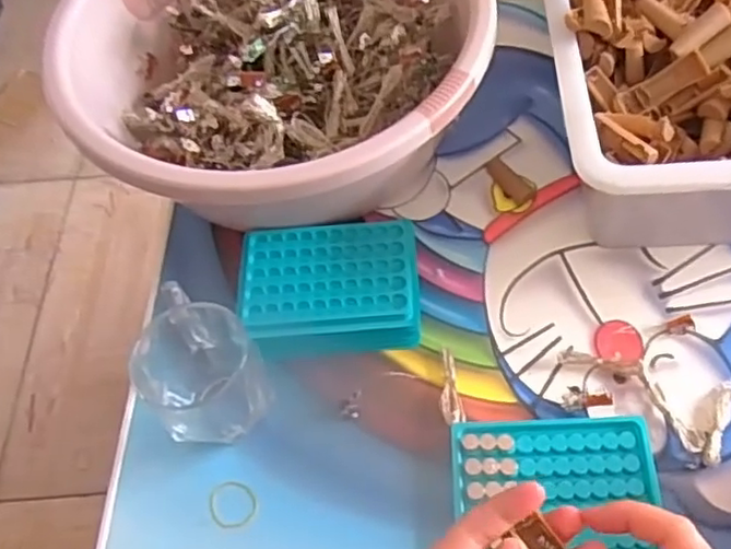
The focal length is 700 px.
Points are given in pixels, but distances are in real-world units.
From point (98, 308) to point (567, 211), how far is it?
87.9cm

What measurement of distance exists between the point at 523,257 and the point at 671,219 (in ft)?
0.394

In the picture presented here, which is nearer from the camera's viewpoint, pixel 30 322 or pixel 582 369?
pixel 582 369

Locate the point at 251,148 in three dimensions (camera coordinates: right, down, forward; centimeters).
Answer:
(-8.6, -9.6, 54.5)

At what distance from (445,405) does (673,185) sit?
0.212m

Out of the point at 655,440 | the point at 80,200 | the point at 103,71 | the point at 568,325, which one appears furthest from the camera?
the point at 80,200

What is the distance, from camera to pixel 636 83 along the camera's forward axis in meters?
0.492

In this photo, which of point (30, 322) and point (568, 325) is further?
point (30, 322)

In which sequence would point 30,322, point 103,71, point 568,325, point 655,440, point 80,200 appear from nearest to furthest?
point 655,440
point 568,325
point 103,71
point 30,322
point 80,200

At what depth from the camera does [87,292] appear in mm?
1206

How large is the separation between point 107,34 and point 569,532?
51.3cm

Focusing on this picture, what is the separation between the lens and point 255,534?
1.541 feet

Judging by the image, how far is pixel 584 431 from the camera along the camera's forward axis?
0.464 m

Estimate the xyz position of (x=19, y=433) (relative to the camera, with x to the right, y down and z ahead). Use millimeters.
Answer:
(-509, 236, 1080)

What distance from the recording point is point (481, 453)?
460 millimetres

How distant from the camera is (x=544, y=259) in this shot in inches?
21.50

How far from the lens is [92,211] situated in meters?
1.301

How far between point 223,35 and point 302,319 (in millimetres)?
272

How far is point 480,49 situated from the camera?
499 mm

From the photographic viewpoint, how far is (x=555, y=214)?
561 mm

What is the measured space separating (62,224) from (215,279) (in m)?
0.859

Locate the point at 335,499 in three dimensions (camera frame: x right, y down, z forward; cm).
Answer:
(-1.9, 15.2, 47.6)

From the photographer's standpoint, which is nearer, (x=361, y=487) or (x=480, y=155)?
(x=361, y=487)
